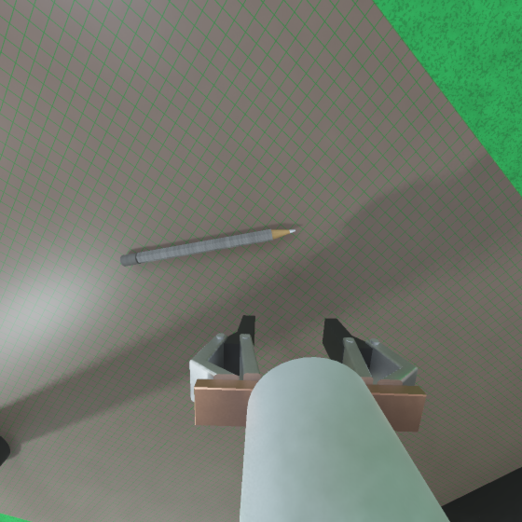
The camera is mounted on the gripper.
Work out how much the end effector should move sideways and vertically to point at the pencil. Give it in centimeters. Number only. Positive means right and down.
Answer: [-7.0, -6.0]
distance left right from fingers to pixel x=44, y=130 in centimeters? Number only. Positive means right.
Answer: -17.6
What's the forward offset of the pencil from the fingertips along the tool axis in centimeters? Number only.
Answer: 2.7
how far sideways is pixel x=317, y=236 from the tool tip
Give it in centimeters. Number only. Positive means right.
Answer: 2.7
From the jaws, how far left or right is pixel x=447, y=259 in centimeters? Number only. Use signs: + is right.
Answer: 14.9
What forward advance puts the fingertips level with pixel x=44, y=130 in centimeters? Number only.
Answer: 2.0
